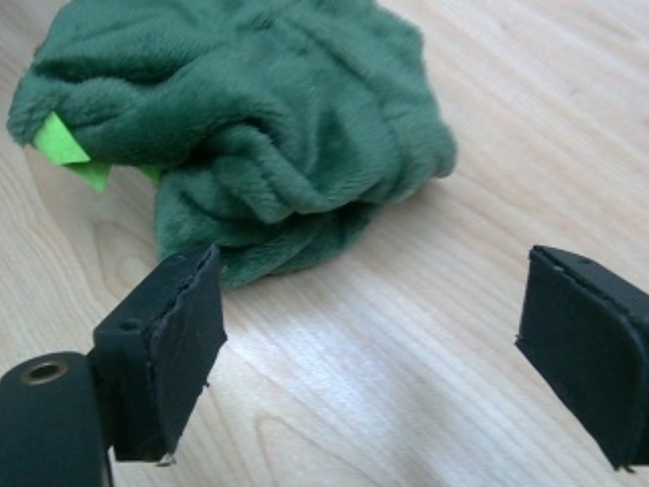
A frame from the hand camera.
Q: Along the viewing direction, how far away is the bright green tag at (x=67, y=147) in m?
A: 0.128
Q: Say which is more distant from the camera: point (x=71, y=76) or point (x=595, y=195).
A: point (x=595, y=195)
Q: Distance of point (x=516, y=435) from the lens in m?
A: 0.139
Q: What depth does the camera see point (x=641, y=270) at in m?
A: 0.170
